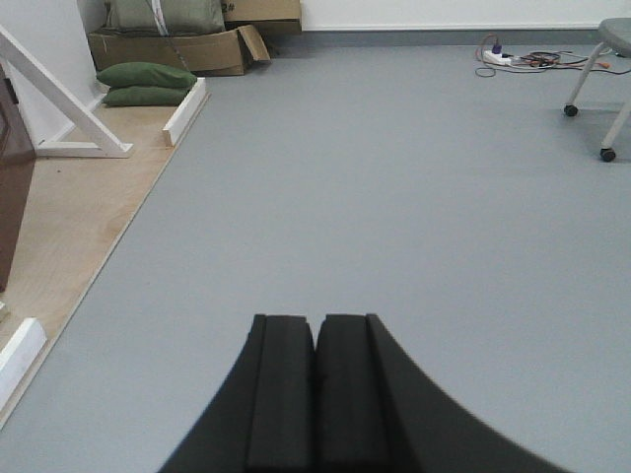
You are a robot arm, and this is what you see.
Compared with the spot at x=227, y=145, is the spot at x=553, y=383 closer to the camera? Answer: yes
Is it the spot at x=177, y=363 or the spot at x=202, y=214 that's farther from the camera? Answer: Ranking the spot at x=177, y=363 and the spot at x=202, y=214 by depth, the farther comes out as the spot at x=202, y=214.
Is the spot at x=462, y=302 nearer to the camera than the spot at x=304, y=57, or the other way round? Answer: Comparing the spot at x=304, y=57 and the spot at x=462, y=302, the smaller distance from the camera belongs to the spot at x=462, y=302.
